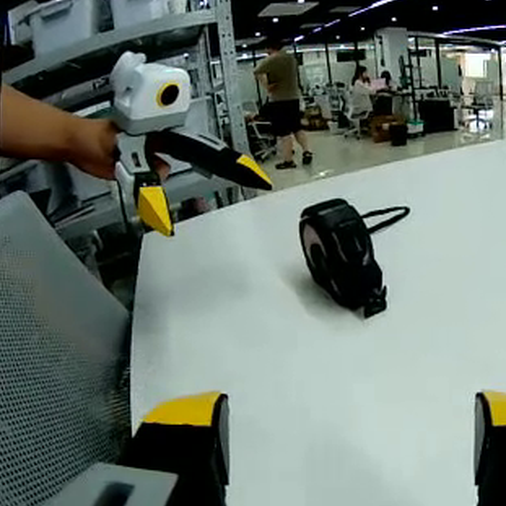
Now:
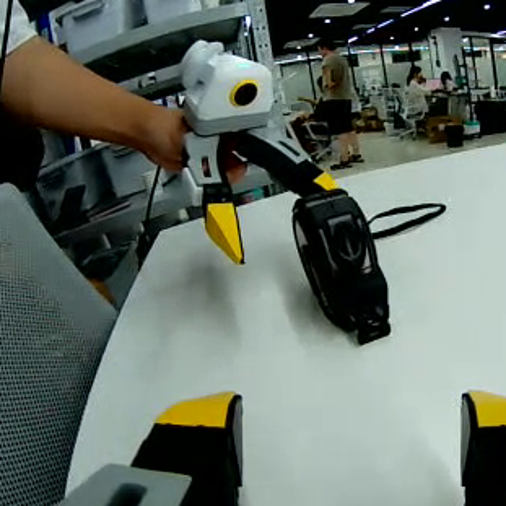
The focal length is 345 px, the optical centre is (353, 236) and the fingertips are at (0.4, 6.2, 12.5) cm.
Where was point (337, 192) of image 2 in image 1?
[339, 202]
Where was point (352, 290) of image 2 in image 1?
[356, 277]
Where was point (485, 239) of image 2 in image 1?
[448, 238]
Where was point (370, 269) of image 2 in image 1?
[367, 262]
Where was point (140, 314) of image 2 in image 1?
[152, 314]
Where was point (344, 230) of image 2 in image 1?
[352, 232]
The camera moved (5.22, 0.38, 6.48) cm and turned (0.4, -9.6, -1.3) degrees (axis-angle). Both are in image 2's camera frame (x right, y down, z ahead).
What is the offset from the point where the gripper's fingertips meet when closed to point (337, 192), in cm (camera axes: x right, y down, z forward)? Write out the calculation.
In image 1: (339, 202)
Lens distortion: small
With the camera's turn undone = (339, 202) rotated by (-0.4, 9.6, 1.3) degrees = (398, 205)
Disparity in x = 398 − 337 = 61 px
Pixels from centre = 398 − 353 = 45 px
Depth = (focal length × move right − pixels from centre × move ahead) ÷ disparity = (345 × 5.22 − 45 × 6.48) ÷ 61 = (1800.9 − 291.6) ÷ 61 = 1509.3 ÷ 61 = 24.7 cm
Right of the camera = (x − centre x) × depth ÷ focal length = (337 − 353) × 24.7 ÷ 345 = -1.1 cm
Down from the camera = (y − centre y) × depth ÷ focal length = (192 − 236) × 24.7 ÷ 345 = -3.2 cm
Offset = (right, down, depth) − fingertips = (-1.1, -3.2, 24.7) − (0.4, 6.2, 12.5) = (-1.5, -9.4, 12.2) cm
Is that point where the fingertips would close? no
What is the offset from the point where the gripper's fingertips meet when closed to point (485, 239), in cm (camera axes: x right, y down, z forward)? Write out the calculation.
In image 1: (448, 238)
Lens distortion: too large to triangulate
Estimated depth ≈ 32.4 cm
Right of the camera ≈ 13.1 cm
Down from the camera ≈ 0.4 cm
Offset = (right, down, depth) − fingertips = (13.1, 0.4, 32.4) − (0.4, 6.2, 12.5) = (12.7, -5.8, 19.9) cm
Is that point where the fingertips would close? no
